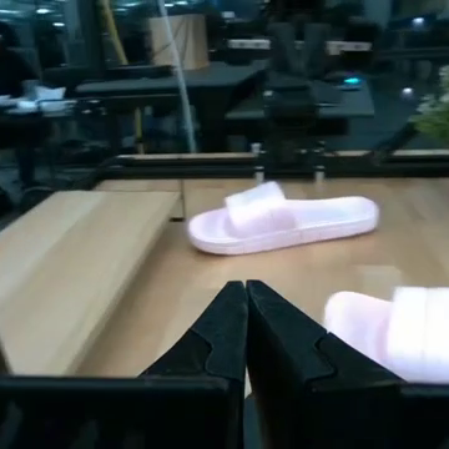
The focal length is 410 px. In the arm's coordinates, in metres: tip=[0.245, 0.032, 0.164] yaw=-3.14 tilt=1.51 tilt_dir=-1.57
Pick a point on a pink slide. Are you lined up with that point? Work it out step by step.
Pink slide: at (263, 222)
Spot straight below the gripper: below the picture
Error right in the picture ~ 0.052 m
Error up in the picture ~ 0.379 m
Picture right, in the arm's axes = (cos(yaw), sin(yaw)) = (cos(-3.14), sin(-3.14)) = (-1.000, -0.002)
Picture up, in the arm's axes = (-sin(yaw), cos(yaw)) = (0.002, -1.000)
Move = error right * picture right + error up * picture up = 0.052 * (-1.000, -0.002) + 0.379 * (0.002, -1.000) = (-0.051, -0.379) m
Goal = tip + move = (0.245, 0.032) + (-0.051, -0.379) = (0.194, -0.347) m
Distance to move = sqrt((-0.051)**2 + (-0.379)**2) = 0.382 m
Lined up (within 0.02 m)? 0.382 >= 0.02, so no
